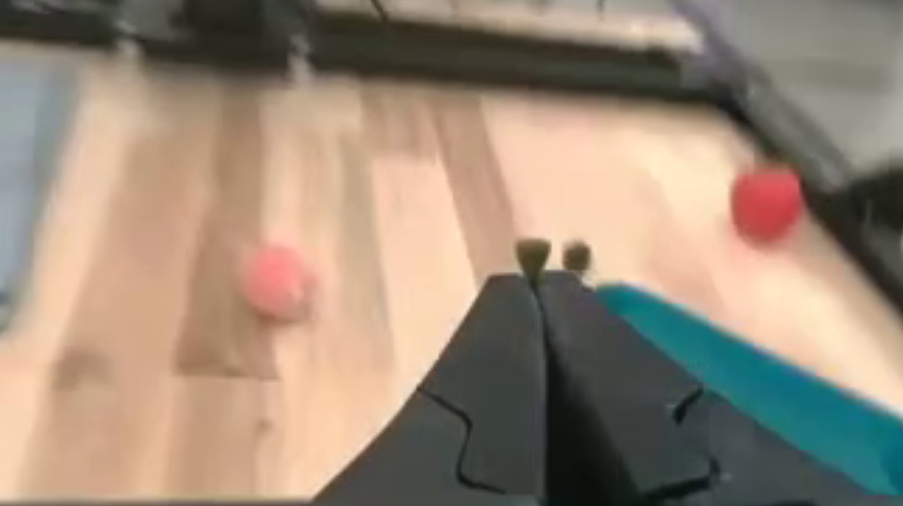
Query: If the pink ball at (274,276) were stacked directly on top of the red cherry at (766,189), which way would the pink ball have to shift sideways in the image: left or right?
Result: right
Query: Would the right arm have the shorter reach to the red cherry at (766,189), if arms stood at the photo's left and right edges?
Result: yes
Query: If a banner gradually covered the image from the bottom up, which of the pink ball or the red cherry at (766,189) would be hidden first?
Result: the pink ball
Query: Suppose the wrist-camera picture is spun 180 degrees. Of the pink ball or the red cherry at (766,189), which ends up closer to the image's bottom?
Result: the red cherry
